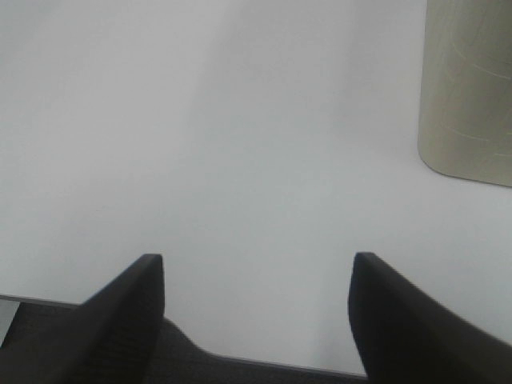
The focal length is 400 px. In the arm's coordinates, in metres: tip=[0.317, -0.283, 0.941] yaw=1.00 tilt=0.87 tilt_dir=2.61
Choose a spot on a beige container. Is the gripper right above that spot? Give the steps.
Beige container: at (468, 89)
Spot straight below the gripper: (262, 353)
Gap right in the picture: about 0.149 m
Gap up in the picture: about 0.161 m
Picture right, in the arm's axes = (cos(yaw), sin(yaw)) = (cos(1.00), sin(1.00)) = (0.540, 0.841)
Picture up, in the arm's axes = (-sin(yaw), cos(yaw)) = (-0.841, 0.540)
Move = gap right * picture right + gap up * picture up = 0.149 * (0.540, 0.841) + 0.161 * (-0.841, 0.540) = (-0.055, 0.212) m
New position = tip + move = (0.317, -0.283) + (-0.055, 0.212) = (0.262, -0.071) m
Distance to move = sqrt((-0.055)^2 + 0.212^2) = 0.219 m
Lined up (within 0.02 m)? 0.219 >= 0.02, so no
